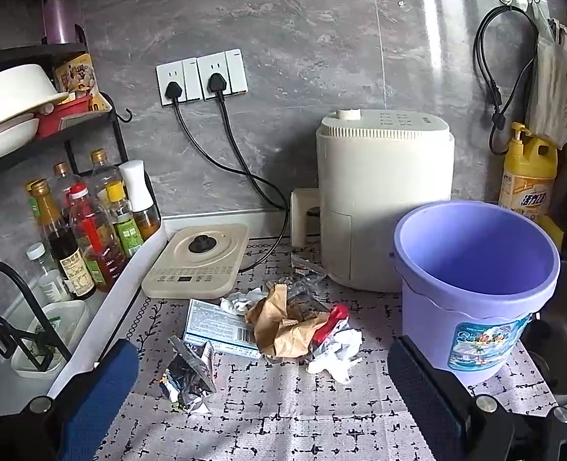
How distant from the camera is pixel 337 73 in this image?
530 mm

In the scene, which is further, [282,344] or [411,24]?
[411,24]

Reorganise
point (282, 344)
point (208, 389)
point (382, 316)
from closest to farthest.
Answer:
1. point (208, 389)
2. point (282, 344)
3. point (382, 316)

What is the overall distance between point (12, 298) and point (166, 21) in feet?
2.041

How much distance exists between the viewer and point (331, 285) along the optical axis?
1.682ft

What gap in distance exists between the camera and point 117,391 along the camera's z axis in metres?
0.083

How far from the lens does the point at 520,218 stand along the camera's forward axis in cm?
30.6

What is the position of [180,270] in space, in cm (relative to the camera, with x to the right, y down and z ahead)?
(-18.5, 7.2, 54.3)

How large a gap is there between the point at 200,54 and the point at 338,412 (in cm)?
62.3

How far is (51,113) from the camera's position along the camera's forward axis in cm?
38.5

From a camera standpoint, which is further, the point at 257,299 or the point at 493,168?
the point at 493,168

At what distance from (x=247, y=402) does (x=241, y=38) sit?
23.22 inches

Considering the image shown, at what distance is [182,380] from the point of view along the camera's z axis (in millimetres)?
300

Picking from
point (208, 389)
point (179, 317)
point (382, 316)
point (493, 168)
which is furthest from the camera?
point (493, 168)

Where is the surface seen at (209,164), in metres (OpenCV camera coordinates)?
(-0.153, -0.139, 0.633)

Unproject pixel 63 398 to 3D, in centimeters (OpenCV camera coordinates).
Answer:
(-6.1, 4.7, 6.3)

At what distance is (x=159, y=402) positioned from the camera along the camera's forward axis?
1.085 feet

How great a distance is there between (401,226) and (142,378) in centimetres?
38.4

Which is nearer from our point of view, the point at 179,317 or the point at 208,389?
the point at 208,389

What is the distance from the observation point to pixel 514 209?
0.540 meters

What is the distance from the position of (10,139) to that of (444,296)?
521 millimetres

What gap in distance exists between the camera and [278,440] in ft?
0.925

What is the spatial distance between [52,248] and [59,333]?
0.530 feet
